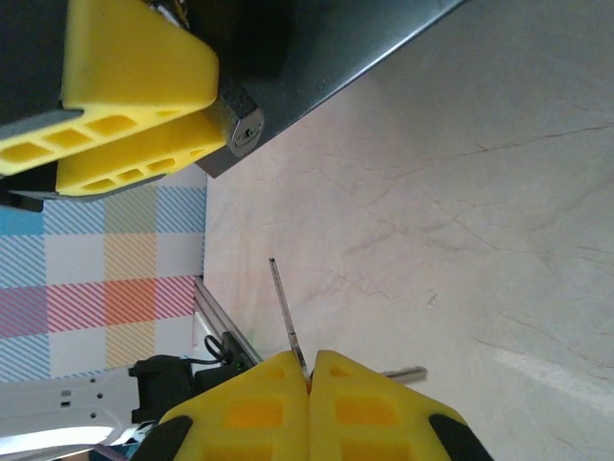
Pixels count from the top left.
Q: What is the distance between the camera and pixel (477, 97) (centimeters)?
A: 19.5cm
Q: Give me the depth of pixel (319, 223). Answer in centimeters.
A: 33.4cm
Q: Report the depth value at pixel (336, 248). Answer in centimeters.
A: 31.1cm
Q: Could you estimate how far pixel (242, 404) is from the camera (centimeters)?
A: 7.1cm
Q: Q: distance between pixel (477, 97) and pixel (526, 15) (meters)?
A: 0.039m
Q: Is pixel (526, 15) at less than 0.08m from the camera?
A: no
